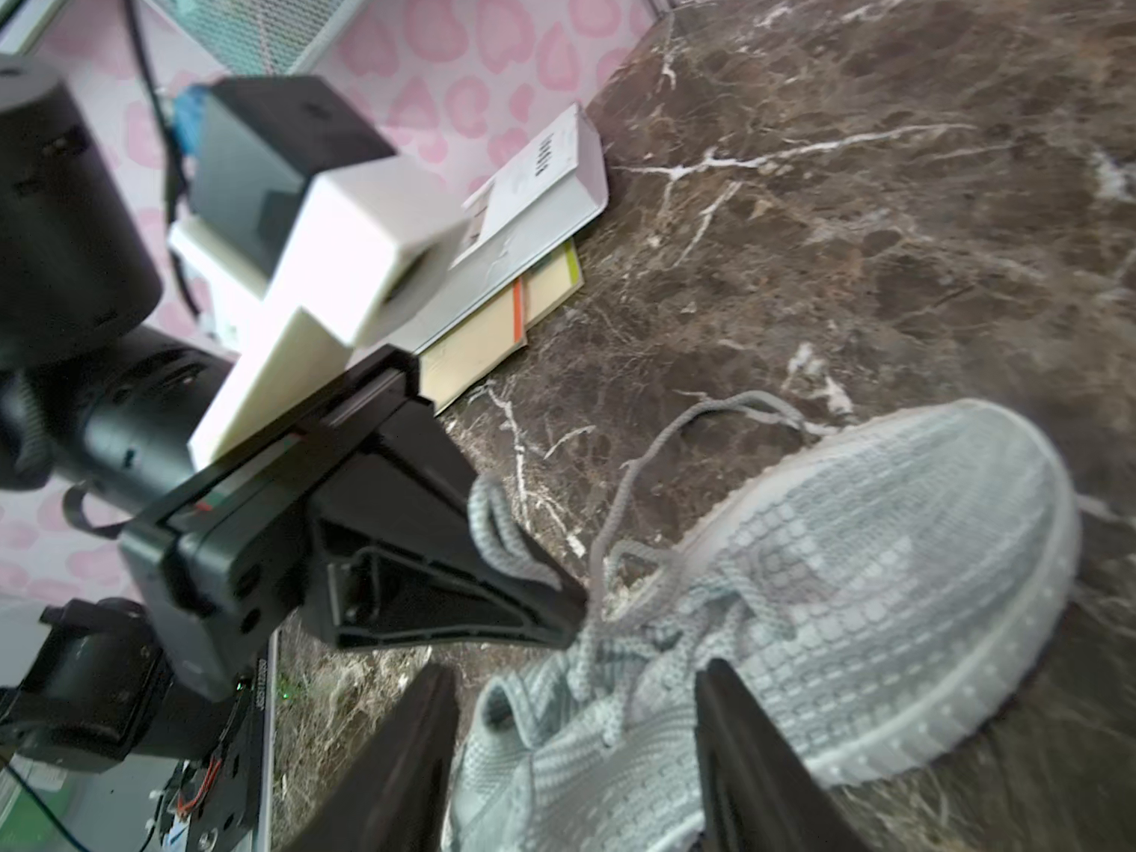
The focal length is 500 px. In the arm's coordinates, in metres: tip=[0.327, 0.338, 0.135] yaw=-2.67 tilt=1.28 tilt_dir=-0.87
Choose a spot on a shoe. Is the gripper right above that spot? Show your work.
Shoe: at (873, 579)
Spot straight below the gripper: (795, 785)
Gap right in the picture ≈ 0.049 m
Gap up in the picture ≈ 0.040 m
Picture right, in the arm's axes = (cos(yaw), sin(yaw)) = (cos(-2.67), sin(-2.67)) = (-0.891, -0.454)
Picture up, in the arm's axes = (-sin(yaw), cos(yaw)) = (0.454, -0.891)
Move = gap right · picture right + gap up · picture up = 0.049 · (-0.891, -0.454) + 0.040 · (0.454, -0.891) = (-0.025, -0.058) m
Target = tip + move = (0.327, 0.338) + (-0.025, -0.058) = (0.302, 0.280) m
Distance to move = √((-0.025)² + (-0.058)²) = 0.063 m
Lined up (within 0.02 m)? 0.063 ≥ 0.02, so no
